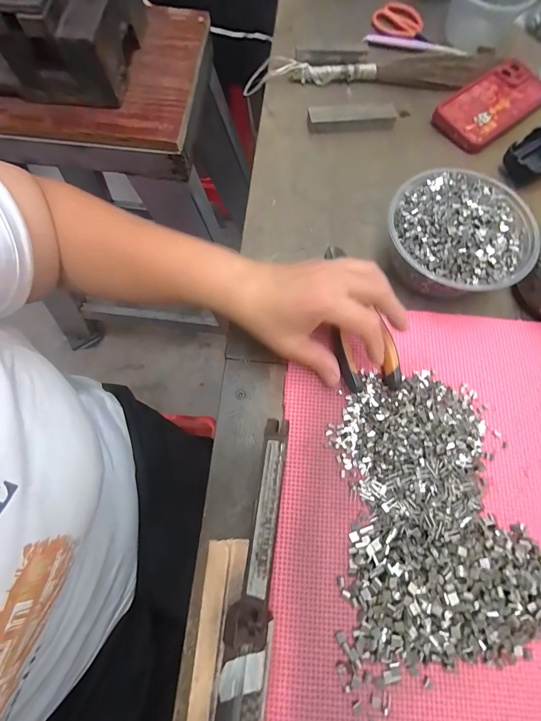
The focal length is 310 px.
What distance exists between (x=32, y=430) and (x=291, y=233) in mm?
296

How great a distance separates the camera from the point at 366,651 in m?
0.22

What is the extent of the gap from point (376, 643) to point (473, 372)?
9.16 inches

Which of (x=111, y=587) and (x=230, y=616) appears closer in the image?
(x=230, y=616)

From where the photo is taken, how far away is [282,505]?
25.2 cm

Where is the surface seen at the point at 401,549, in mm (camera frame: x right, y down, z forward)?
(98, 142, 233)

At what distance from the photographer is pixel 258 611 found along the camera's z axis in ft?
0.71

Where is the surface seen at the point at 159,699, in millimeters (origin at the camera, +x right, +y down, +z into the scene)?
(-105, 321, 293)

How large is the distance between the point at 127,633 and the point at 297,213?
1.597 ft

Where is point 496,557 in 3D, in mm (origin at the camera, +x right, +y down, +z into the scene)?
(165, 144, 227)

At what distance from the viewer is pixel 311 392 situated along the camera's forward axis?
0.28 metres

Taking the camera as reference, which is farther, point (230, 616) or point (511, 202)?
point (511, 202)

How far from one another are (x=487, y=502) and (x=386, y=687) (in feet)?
0.50

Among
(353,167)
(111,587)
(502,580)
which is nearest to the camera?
(502,580)

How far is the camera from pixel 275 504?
24.4cm

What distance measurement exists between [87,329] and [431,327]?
1.05 meters

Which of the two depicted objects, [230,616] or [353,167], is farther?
[353,167]

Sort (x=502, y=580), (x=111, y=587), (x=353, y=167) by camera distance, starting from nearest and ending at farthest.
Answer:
(x=502, y=580) → (x=111, y=587) → (x=353, y=167)

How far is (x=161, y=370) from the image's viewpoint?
3.339 feet

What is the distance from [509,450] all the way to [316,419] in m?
0.17

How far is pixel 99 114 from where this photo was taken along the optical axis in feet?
1.47

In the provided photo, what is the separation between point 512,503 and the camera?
0.26m

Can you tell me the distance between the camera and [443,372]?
0.29 m
